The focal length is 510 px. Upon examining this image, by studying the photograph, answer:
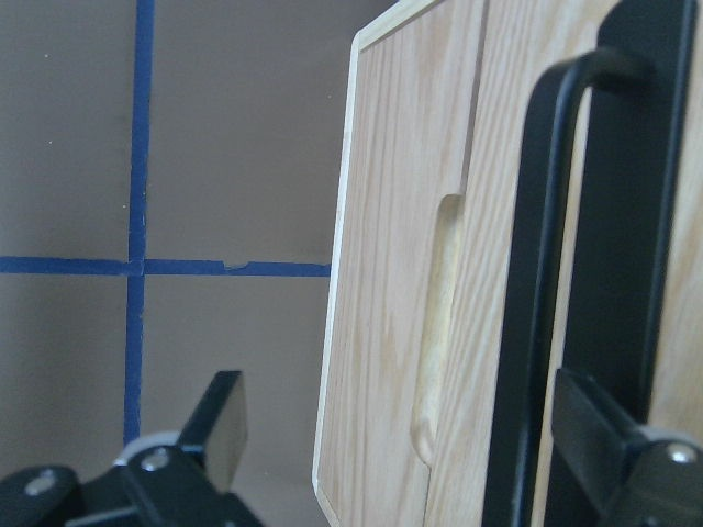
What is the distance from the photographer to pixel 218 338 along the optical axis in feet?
1.133

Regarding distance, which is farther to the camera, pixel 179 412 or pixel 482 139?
pixel 179 412

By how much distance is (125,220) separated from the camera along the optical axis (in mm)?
315

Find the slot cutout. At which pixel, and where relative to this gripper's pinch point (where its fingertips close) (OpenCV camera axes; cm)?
(439, 328), offset (2.4, -0.8, 7.3)

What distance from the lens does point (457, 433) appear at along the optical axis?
8.23 inches

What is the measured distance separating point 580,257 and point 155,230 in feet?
0.842

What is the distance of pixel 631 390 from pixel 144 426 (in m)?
0.302

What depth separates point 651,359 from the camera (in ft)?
0.445

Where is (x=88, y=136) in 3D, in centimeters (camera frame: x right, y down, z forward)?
(-16.0, -7.3, 30.1)

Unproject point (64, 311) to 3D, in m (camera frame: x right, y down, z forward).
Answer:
(-0.179, 0.030, 0.310)

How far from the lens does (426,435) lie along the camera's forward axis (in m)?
0.237

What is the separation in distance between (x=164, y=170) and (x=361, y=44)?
14.8cm

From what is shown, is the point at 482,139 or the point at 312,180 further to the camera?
the point at 312,180

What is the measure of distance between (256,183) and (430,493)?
215 millimetres

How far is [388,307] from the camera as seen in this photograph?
277mm

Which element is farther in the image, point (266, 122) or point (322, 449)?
point (322, 449)

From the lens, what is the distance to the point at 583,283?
0.507 feet

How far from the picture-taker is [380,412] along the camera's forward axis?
28.1 centimetres
